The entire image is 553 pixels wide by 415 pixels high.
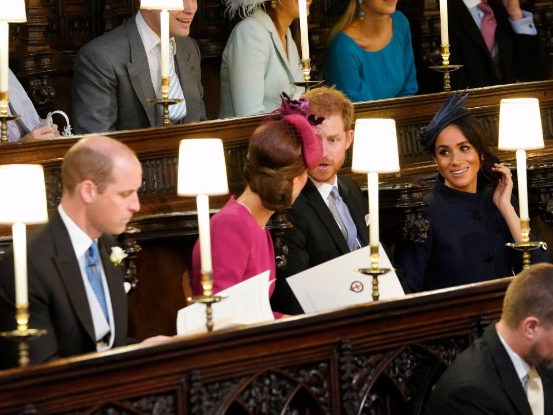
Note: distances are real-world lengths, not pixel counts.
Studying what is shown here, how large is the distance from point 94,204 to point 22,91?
386cm

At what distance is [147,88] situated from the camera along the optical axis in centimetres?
980

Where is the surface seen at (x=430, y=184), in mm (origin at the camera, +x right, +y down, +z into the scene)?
(689, -102, 9766)

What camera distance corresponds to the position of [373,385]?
6687 millimetres

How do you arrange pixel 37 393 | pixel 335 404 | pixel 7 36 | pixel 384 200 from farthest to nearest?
pixel 384 200, pixel 7 36, pixel 335 404, pixel 37 393

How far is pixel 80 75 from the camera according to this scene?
32.1 ft

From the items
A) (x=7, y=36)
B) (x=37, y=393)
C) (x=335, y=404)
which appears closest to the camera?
(x=37, y=393)

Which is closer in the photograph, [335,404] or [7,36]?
[335,404]

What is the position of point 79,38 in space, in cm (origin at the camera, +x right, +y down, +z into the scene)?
(-109, -93, 1202)

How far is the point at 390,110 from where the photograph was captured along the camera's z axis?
998cm

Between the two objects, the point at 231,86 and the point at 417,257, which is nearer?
the point at 417,257

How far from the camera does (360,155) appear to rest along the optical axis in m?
7.16

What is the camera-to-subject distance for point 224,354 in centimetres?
600

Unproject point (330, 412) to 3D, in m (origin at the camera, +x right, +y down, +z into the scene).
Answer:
(0.16, 0.61, 6.46)

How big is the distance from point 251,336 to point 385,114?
4.02 meters

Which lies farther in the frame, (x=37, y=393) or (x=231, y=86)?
(x=231, y=86)

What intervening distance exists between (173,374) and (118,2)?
6.47 m

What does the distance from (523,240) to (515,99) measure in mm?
669

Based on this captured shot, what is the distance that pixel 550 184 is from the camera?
32.8 ft

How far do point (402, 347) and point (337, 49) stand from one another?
4721mm

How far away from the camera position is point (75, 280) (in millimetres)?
6293

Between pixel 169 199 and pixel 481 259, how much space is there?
134 centimetres

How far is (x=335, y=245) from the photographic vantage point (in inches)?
327
